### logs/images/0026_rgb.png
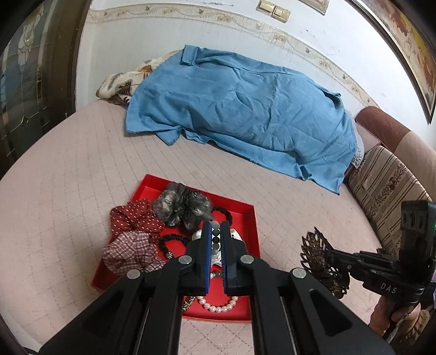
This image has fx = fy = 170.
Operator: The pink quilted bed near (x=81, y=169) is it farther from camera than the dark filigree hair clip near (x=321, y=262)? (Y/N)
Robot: Y
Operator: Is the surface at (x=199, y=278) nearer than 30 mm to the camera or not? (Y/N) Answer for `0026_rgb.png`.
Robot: N
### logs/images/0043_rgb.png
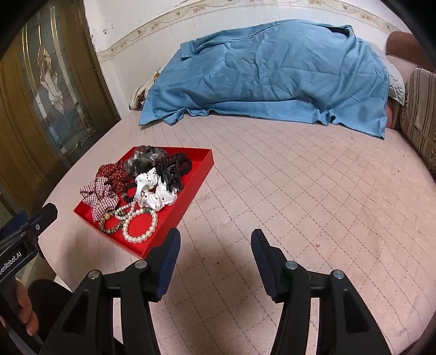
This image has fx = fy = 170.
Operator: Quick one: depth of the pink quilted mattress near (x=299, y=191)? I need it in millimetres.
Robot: 259
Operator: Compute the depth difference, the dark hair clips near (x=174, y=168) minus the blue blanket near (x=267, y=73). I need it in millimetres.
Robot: -127
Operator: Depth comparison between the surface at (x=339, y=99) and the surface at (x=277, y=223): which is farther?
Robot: surface at (x=339, y=99)
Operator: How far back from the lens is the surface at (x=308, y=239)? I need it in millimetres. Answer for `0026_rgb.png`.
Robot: 177
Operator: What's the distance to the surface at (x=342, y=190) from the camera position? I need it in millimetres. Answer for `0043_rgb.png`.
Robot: 238
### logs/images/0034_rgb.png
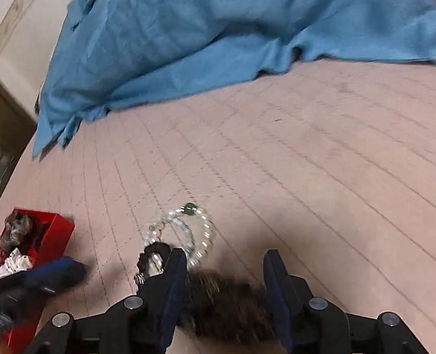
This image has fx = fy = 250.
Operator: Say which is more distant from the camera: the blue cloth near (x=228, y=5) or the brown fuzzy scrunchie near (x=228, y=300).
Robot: blue cloth
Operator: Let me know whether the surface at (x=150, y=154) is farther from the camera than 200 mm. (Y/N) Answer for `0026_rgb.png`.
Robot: Y
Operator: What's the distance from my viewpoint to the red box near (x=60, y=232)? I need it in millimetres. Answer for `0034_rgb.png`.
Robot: 286
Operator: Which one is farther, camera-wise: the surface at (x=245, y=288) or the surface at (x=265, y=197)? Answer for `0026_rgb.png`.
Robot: surface at (x=265, y=197)
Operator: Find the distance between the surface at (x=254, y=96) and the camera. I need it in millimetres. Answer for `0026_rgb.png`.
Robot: 548
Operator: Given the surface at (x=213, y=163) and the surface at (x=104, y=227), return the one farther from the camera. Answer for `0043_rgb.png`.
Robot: surface at (x=213, y=163)
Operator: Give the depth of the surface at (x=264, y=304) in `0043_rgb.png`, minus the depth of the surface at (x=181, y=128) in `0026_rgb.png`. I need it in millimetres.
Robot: -392
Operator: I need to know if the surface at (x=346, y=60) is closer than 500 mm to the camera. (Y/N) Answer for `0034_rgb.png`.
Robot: Y
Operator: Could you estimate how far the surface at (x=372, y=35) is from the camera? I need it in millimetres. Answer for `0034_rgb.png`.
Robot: 264
